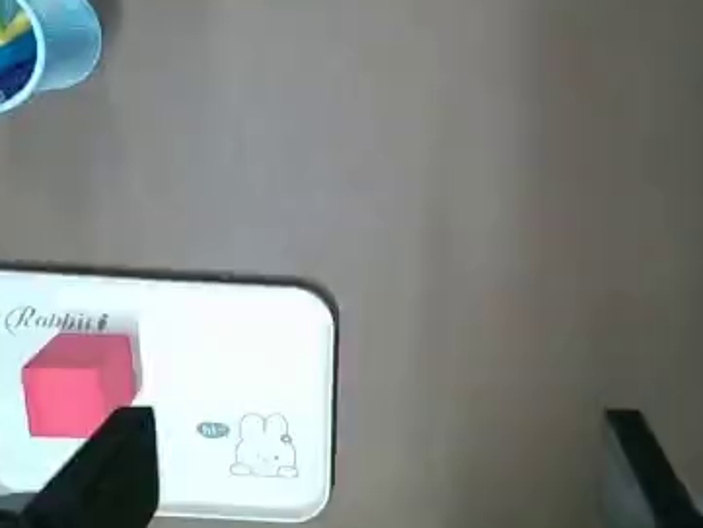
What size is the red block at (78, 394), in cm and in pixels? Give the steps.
Real size ≈ 8.1 cm
Endpoints: (78, 334), (78, 437)
Apparent size = 437 − 334 = 103 px
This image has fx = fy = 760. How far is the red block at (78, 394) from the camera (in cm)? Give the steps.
Depth = focal length × real size ÷ apparent size = 760 × 8.1 ÷ 103 = 59.8 cm
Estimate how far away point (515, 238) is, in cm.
60.7
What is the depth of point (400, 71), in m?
0.576
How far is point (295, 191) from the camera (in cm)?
59.9
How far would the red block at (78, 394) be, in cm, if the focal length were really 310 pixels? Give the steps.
Depth = focal length × real size ÷ apparent size = 310 × 8.1 ÷ 103 = 24.4 cm
